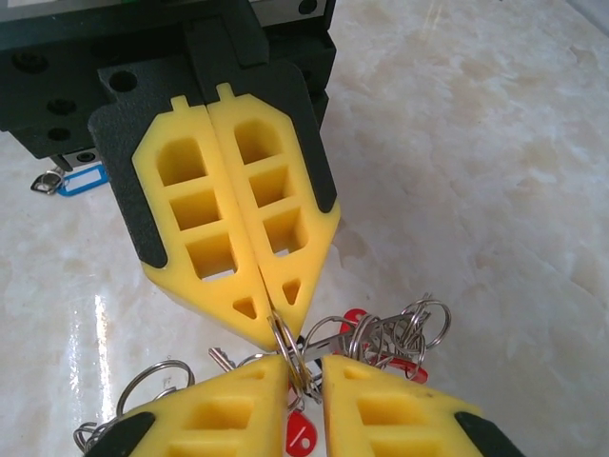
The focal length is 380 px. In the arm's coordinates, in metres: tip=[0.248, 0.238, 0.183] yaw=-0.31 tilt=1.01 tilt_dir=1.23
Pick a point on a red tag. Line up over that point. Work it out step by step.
Red tag: pixel (303, 436)
Spot straight below the gripper: (306, 376)
Gap right in the image ≈ 0.006 m
Gap up in the image ≈ -0.004 m
Image right, in the arm's axes = (cos(yaw), sin(yaw)) = (cos(-0.31), sin(-0.31)) = (0.952, -0.305)
Image up, in the arm's axes = (-sin(yaw), cos(yaw)) = (0.305, 0.952)
Move = gap right × image right + gap up × image up = 0.006 × (0.952, -0.305) + (-0.004) × (0.305, 0.952) = (0.004, -0.006) m
Goal = tip + move = (0.248, 0.238) + (0.004, -0.006) = (0.252, 0.232) m
Distance to move = √(0.004² + (-0.006)²) = 0.007 m
Lined up before the move (within 0.02 m)? 0.007 < 0.02, so yes
